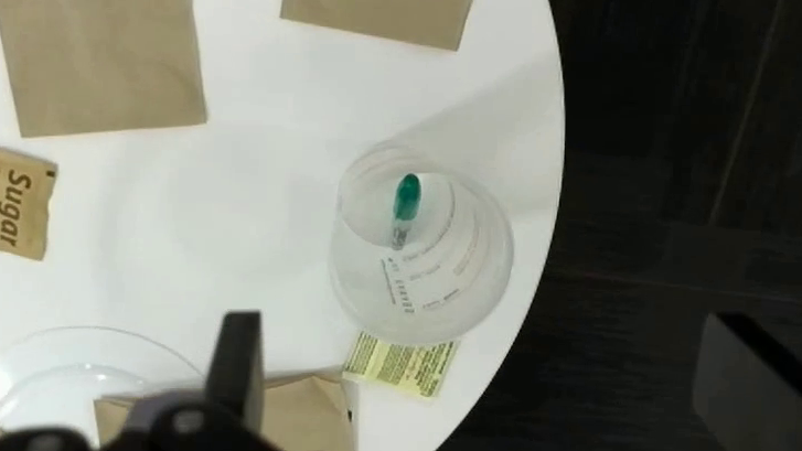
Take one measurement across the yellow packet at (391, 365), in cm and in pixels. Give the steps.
Physical size ≈ 6.7 cm
Edges: (346, 361), (446, 370)
Apparent size = sqrt((446 - 346)^2 + (370 - 361)^2) = 100 px
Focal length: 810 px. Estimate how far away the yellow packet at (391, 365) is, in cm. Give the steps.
Depth = focal length * physical size / apparent size = 810 * 6.7 / 100 = 54.3 cm
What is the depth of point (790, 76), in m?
1.251
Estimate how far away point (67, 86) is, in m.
0.459
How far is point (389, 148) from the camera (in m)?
0.486
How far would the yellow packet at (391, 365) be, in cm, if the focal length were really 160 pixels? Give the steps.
Depth = focal length * physical size / apparent size = 160 * 6.7 / 100 = 10.7 cm
